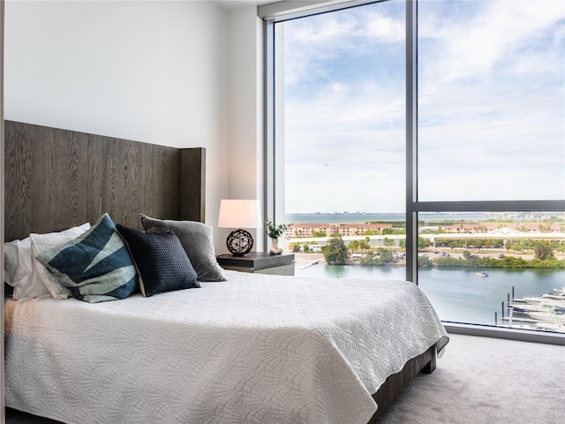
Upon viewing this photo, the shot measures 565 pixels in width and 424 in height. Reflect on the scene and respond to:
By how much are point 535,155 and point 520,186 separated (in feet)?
0.84

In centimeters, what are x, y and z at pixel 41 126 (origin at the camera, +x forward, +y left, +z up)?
(284, 135, 48)

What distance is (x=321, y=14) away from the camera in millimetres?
4613

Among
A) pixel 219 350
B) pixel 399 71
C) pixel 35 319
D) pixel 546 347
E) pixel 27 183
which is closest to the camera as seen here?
pixel 219 350

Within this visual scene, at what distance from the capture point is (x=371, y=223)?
4.38 m

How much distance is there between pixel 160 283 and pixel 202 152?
5.00 feet

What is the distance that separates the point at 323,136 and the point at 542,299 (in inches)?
88.0

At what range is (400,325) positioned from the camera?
251cm

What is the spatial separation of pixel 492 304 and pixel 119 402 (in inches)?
119

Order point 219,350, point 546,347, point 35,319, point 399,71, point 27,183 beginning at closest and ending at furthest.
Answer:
point 219,350 < point 35,319 < point 27,183 < point 546,347 < point 399,71

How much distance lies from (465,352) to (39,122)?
3108mm

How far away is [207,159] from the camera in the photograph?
4469 mm

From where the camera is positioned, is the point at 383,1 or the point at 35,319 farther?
the point at 383,1

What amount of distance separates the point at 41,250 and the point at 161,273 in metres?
0.59

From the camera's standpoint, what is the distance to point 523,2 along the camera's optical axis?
12.7 feet

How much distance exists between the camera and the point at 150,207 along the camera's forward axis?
3.66 metres

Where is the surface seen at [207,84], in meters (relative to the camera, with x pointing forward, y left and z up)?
(4.47, 0.66, 1.12)

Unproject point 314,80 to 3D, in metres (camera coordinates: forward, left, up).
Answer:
(4.71, -0.30, 1.22)

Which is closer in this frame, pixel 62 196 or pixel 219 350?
pixel 219 350

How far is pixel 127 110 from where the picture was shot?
11.8ft

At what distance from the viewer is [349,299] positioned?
2500 mm

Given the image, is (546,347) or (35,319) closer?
(35,319)

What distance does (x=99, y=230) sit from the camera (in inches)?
105
